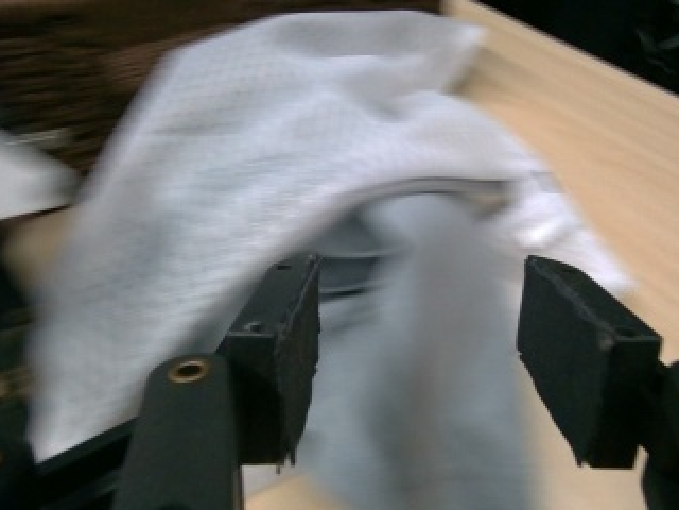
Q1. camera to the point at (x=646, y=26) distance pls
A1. The camera is 115.4 centimetres from the point at (x=646, y=26).

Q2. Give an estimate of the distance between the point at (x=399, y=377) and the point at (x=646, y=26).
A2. I get 140.4 centimetres.

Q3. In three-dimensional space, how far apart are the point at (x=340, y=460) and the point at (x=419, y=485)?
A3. ~3.2 centimetres

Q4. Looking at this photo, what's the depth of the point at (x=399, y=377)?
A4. It's about 19.5 centimetres away.

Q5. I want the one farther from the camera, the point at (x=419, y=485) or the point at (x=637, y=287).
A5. The point at (x=637, y=287).

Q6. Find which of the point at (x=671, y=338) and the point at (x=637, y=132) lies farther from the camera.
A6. The point at (x=637, y=132) lies farther out.

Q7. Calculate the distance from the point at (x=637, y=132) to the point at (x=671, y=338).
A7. Close to 16.8 centimetres.

